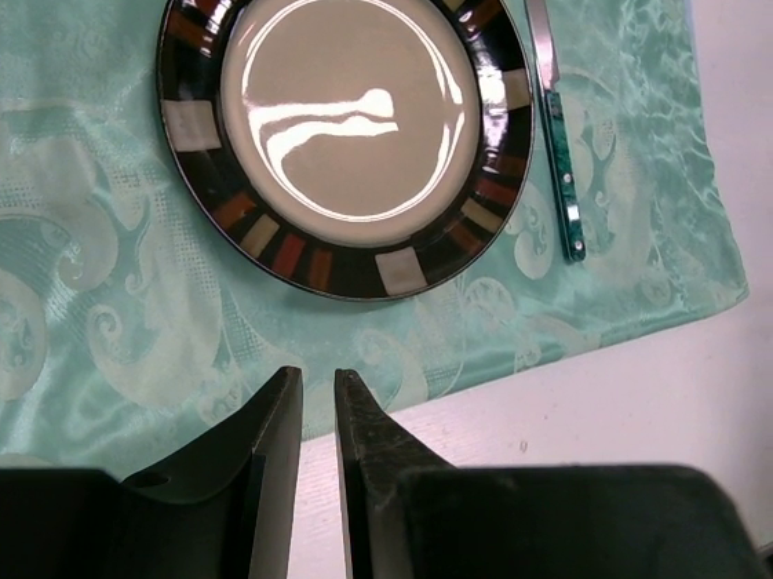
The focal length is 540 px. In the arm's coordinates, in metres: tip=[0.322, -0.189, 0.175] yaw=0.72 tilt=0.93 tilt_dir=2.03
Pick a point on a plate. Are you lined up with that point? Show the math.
Plate: pixel (349, 119)
Going straight down, the gripper lands at: (233, 349)
Gap right in the picture ~ 0.066 m
Gap up in the picture ~ 0.131 m
Picture right, in the arm's axes = (cos(yaw), sin(yaw)) = (cos(0.72), sin(0.72)) = (0.752, 0.659)
Picture up, in the arm's axes = (-sin(yaw), cos(yaw)) = (-0.659, 0.752)
Move = gap right * picture right + gap up * picture up = 0.066 * (0.752, 0.659) + 0.131 * (-0.659, 0.752) = (-0.037, 0.142) m
New position = tip + move = (0.322, -0.189) + (-0.037, 0.142) = (0.285, -0.047) m
Distance to move = sqrt((-0.037)**2 + 0.142**2) = 0.147 m
Lined up (within 0.02 m)? 0.147 >= 0.02, so no
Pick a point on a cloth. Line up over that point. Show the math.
Cloth: pixel (79, 324)
Going straight down, the gripper lands at: (233, 349)
Gap right in the picture ~ -0.077 m
Gap up in the picture ~ 0.014 m
Picture right, in the arm's axes = (cos(yaw), sin(yaw)) = (cos(0.72), sin(0.72)) = (0.752, 0.659)
Picture up, in the arm's axes = (-sin(yaw), cos(yaw)) = (-0.659, 0.752)
Move = gap right * picture right + gap up * picture up = -0.077 * (0.752, 0.659) + 0.014 * (-0.659, 0.752) = (-0.067, -0.040) m
New position = tip + move = (0.322, -0.189) + (-0.067, -0.040) = (0.255, -0.229) m
Distance to move = sqrt((-0.067)**2 + (-0.040)**2) = 0.078 m
Lined up to begin with (within 0.02 m)? 0.078 >= 0.02, so no
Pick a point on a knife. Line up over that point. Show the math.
Knife: pixel (535, 4)
Going straight down, the gripper lands at: (233, 349)
Gap right in the picture ~ 0.199 m
Gap up in the picture ~ 0.223 m
Picture right, in the arm's axes = (cos(yaw), sin(yaw)) = (cos(0.72), sin(0.72)) = (0.752, 0.659)
Picture up, in the arm's axes = (-sin(yaw), cos(yaw)) = (-0.659, 0.752)
Move = gap right * picture right + gap up * picture up = 0.199 * (0.752, 0.659) + 0.223 * (-0.659, 0.752) = (0.003, 0.299) m
New position = tip + move = (0.322, -0.189) + (0.003, 0.299) = (0.325, 0.110) m
Distance to move = sqrt(0.003**2 + 0.299**2) = 0.299 m
Lined up to begin with (within 0.02 m)? 0.299 >= 0.02, so no
